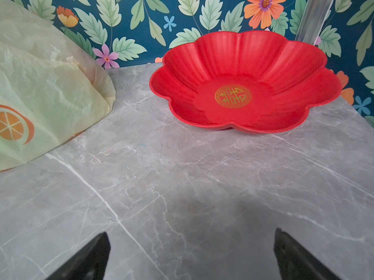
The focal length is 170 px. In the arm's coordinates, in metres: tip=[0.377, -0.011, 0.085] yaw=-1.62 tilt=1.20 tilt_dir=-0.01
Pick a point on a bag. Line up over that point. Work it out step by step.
Bag: at (5, 90)
Going straight down, the gripper lands at: (198, 264)
Offset right in the image ~ -0.197 m
Offset up in the image ~ 0.139 m
Image right, in the arm's axes = (cos(yaw), sin(yaw)) = (cos(-1.62), sin(-1.62)) = (-0.049, -0.999)
Image up, in the arm's axes = (-sin(yaw), cos(yaw)) = (0.999, -0.049)
Move = offset right * image right + offset up * image up = -0.197 * (-0.049, -0.999) + 0.139 * (0.999, -0.049) = (0.149, 0.190) m
Goal = tip + move = (0.377, -0.011) + (0.149, 0.190) = (0.526, 0.179) m
Length of the move = sqrt(0.149**2 + 0.190**2) = 0.241 m
Already lined up (within 0.02 m)? 0.241 >= 0.02, so no
